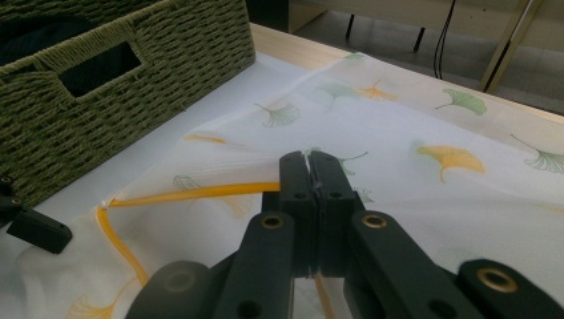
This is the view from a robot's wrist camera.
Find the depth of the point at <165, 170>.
About 297 mm from the camera.
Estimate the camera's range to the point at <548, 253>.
About 202 mm.
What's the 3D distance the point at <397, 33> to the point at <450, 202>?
Around 1737 mm, point to point.
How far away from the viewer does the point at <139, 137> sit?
I'd say 337 mm.
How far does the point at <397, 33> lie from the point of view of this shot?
1691 mm, roughly.
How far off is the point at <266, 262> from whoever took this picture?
It's 59 mm away.
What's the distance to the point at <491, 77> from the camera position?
Roughly 1272 mm from the viewpoint.
